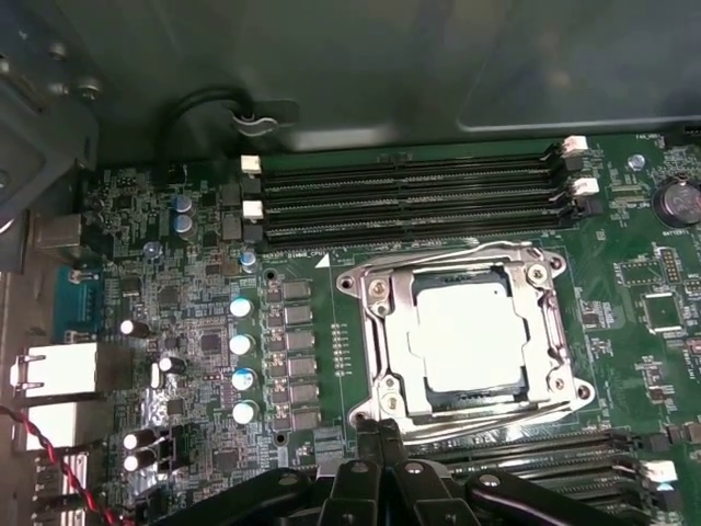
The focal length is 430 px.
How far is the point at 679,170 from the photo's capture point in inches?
8.26

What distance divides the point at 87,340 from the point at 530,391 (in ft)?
0.588

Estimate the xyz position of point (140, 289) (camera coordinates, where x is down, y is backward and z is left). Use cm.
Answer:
(0.9, -18.2, 8.9)

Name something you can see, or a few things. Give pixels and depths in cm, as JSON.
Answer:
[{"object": "cpu cover", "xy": [550, 317], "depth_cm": 18.2}]

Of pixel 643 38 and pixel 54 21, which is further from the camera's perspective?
pixel 643 38

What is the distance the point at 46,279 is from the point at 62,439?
6.0 cm

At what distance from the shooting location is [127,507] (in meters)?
0.161

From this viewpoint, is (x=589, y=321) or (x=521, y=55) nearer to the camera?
(x=521, y=55)

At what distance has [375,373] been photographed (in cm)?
17.5

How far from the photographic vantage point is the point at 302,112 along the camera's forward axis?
0.180m

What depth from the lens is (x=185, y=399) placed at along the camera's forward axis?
6.77 inches

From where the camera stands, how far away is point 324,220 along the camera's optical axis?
19.0cm

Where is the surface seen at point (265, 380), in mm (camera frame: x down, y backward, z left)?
(46, -175, 34)

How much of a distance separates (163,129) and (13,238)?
0.212ft

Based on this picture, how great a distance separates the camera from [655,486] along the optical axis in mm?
158

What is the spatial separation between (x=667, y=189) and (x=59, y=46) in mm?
247

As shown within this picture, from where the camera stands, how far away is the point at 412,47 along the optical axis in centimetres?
14.9
